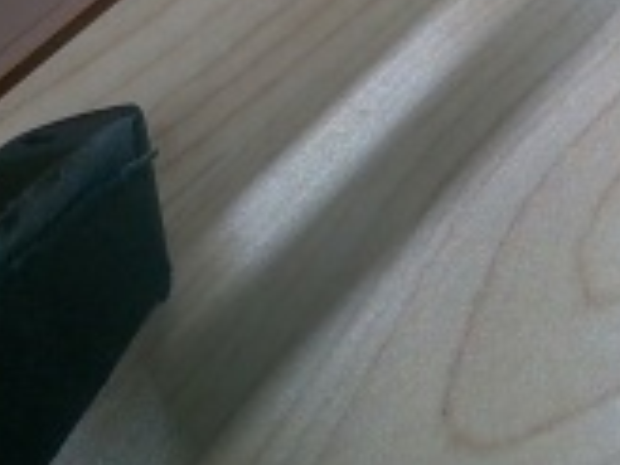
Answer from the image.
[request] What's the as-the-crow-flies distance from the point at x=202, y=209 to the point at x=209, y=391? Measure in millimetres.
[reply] 22 mm
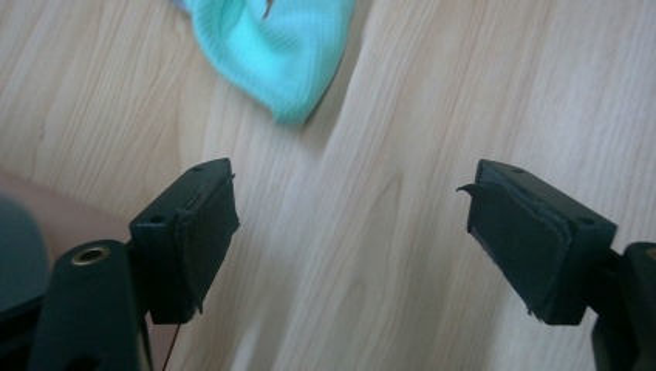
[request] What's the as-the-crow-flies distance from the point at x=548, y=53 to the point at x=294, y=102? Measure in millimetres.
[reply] 117 mm
